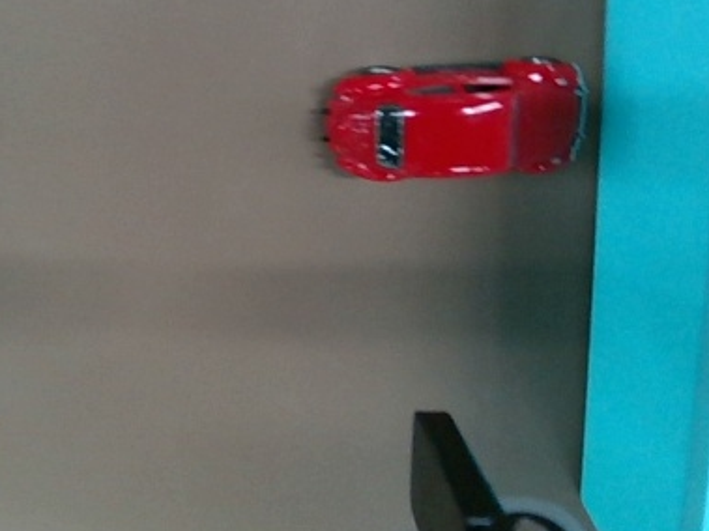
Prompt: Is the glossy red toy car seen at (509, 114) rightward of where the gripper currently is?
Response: Yes.

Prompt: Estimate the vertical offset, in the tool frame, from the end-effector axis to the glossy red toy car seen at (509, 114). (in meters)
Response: The up/down offset of the glossy red toy car seen at (509, 114) from the tool axis, in the gripper's frame, is 0.064 m up.

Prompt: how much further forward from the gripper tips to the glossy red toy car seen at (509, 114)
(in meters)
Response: The glossy red toy car seen at (509, 114) is 0.131 m ahead.

